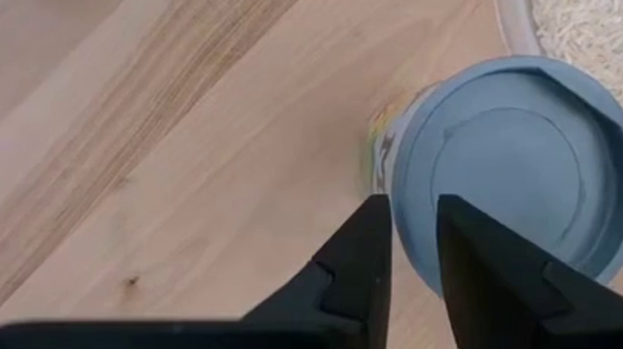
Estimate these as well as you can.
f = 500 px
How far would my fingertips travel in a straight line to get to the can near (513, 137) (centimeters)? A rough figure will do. Close to 3cm.
